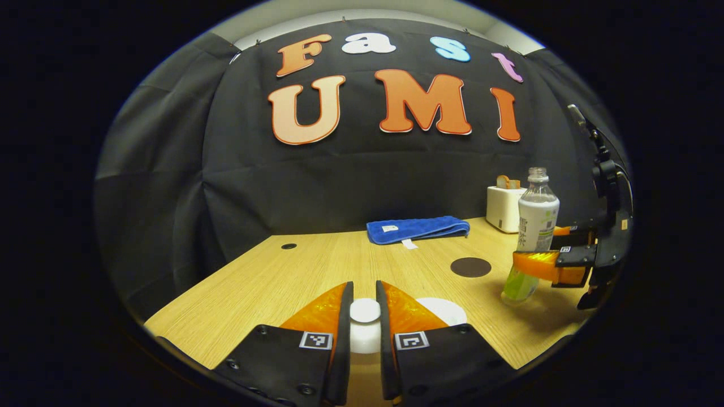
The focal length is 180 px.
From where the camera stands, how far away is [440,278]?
347 millimetres

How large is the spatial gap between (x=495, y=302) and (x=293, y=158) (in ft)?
2.578

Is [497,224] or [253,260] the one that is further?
[497,224]

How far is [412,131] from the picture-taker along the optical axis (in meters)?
0.610

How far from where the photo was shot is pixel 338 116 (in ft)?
1.981

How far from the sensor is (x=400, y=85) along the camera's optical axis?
54.7 cm

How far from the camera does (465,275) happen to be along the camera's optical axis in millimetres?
333

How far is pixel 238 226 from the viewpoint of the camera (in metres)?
0.656

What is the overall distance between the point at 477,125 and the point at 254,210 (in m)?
1.033

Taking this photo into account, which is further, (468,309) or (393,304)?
(468,309)

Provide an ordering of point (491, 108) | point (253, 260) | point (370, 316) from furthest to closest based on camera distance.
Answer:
point (491, 108), point (253, 260), point (370, 316)

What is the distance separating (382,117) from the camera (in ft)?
1.970

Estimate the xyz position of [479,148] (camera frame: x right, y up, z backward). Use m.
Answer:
(0.490, 0.278, -0.600)

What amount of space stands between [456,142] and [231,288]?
0.901 m

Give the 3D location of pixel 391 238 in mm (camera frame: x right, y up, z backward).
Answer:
(102, -123, -617)

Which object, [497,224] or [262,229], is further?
[262,229]

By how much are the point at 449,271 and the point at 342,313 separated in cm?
36.3

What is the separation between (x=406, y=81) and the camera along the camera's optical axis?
1.770ft

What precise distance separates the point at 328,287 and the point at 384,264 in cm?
17.1

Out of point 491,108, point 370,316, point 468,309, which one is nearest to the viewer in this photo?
point 370,316

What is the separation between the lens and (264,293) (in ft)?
1.005

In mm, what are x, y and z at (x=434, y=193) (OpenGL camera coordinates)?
(290, 65, -680)

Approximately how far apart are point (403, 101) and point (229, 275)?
86.8 cm
